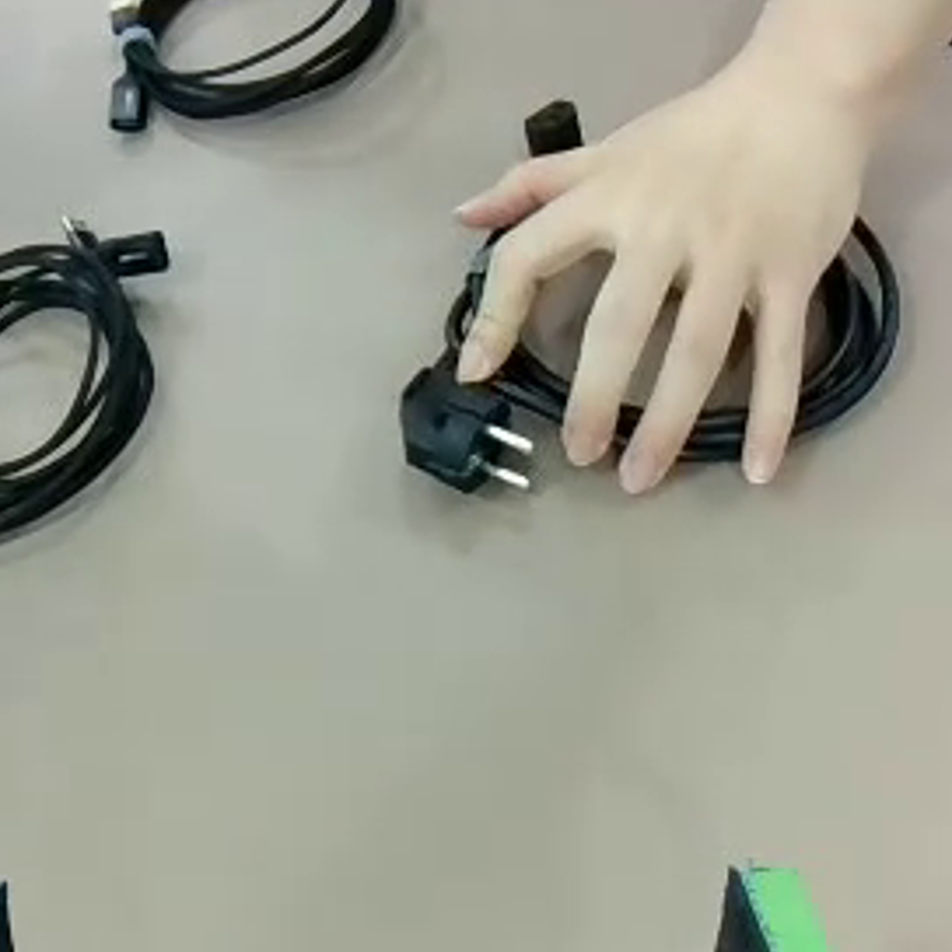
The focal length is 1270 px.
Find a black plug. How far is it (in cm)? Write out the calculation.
Location: (456, 432)
Edges: (406, 390), (526, 486)
Size in the image = √((526 − 406)² + (486 − 390)²) = 154 px
Real size ≈ 5.6 cm
Distance from the camera = focal length × real size / size in the image = 1270 × 5.6 / 154 = 46.2 cm
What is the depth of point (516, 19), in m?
0.57
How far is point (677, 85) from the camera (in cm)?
52.5
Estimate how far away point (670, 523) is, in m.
0.44
